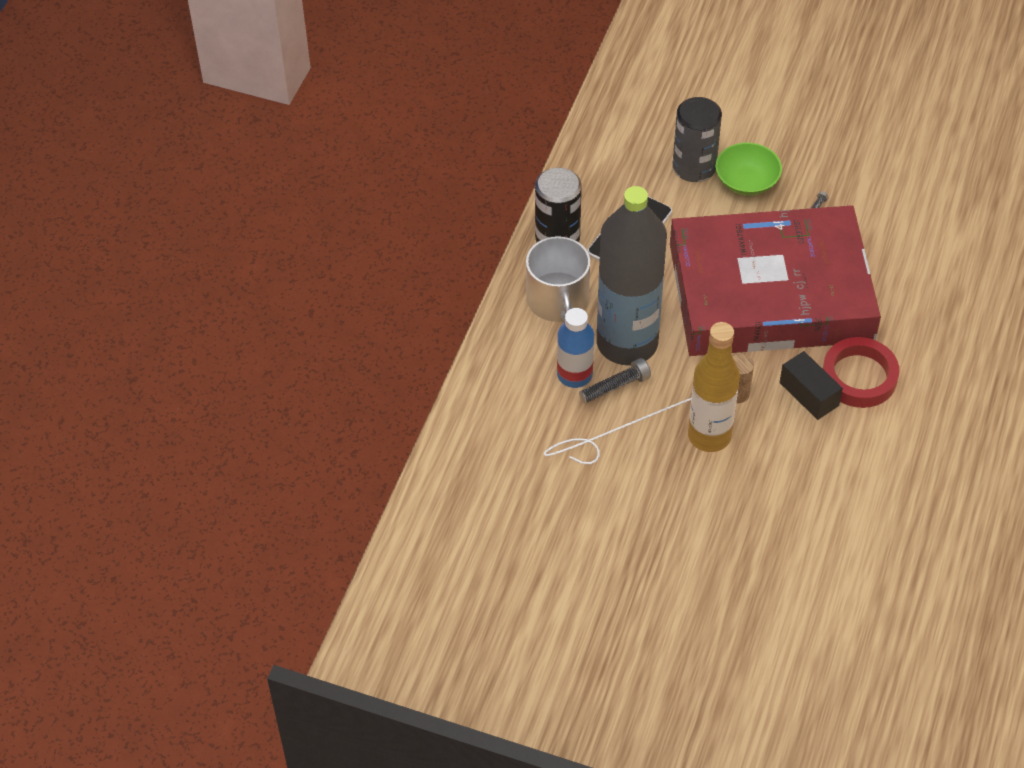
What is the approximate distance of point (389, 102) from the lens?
4.40 m

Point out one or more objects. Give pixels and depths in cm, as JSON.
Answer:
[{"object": "block", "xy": [810, 385], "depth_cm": 278.7}, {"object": "bottle", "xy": [630, 280], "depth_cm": 271.1}]

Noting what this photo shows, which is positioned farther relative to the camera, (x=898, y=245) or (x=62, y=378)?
(x=62, y=378)

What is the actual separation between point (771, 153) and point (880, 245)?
0.22m

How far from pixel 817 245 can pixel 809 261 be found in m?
0.03

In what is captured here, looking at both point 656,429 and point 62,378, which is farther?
point 62,378

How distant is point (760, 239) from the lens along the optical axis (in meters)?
2.92

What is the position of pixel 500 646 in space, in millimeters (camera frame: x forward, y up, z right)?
(2605, -335, -15)

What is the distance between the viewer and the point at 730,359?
264.4 cm

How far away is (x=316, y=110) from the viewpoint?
4.38m

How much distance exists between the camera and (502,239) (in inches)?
164.12

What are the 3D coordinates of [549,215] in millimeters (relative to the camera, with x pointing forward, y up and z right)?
(2914, 240, 53)

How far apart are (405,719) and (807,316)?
2.749 ft

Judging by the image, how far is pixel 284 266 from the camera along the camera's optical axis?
4.13m

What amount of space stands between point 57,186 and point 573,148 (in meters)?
1.56

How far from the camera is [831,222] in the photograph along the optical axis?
115.61 inches

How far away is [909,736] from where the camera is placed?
2526mm

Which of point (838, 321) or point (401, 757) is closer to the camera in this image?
point (401, 757)
